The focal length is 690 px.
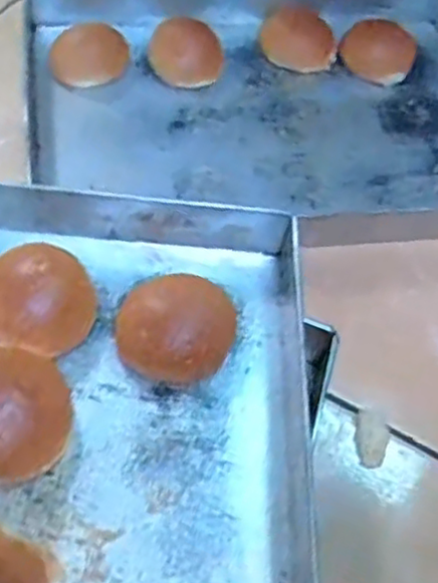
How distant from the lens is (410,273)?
0.76 m

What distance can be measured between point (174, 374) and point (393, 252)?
318mm

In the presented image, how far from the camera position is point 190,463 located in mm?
537

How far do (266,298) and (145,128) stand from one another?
29.5 cm

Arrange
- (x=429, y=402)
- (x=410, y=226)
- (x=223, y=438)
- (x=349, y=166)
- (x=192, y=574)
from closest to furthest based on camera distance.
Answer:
1. (x=192, y=574)
2. (x=223, y=438)
3. (x=429, y=402)
4. (x=410, y=226)
5. (x=349, y=166)

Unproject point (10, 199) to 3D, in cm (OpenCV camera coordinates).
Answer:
(-18.9, -8.4, 61.2)

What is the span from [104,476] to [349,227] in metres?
0.38

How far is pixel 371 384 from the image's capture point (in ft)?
2.27

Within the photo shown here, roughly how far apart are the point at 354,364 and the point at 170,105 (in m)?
0.39

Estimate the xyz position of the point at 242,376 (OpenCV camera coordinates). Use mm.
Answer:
(19, 70, 580)

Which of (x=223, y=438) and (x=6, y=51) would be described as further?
(x=6, y=51)

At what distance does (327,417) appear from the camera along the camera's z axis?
639mm

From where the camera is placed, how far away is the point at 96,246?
64.3cm

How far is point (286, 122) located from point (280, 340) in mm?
369

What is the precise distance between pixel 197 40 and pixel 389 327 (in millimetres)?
433

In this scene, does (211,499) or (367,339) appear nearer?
(211,499)

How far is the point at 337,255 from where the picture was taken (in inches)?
30.00

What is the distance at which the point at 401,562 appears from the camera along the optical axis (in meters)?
0.60

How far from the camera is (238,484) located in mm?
531

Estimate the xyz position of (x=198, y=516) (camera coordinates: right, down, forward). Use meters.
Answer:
(-0.016, 0.163, 0.516)

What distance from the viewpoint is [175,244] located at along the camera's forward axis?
2.121 feet

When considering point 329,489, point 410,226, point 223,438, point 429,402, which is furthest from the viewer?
point 410,226

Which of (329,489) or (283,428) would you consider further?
(329,489)
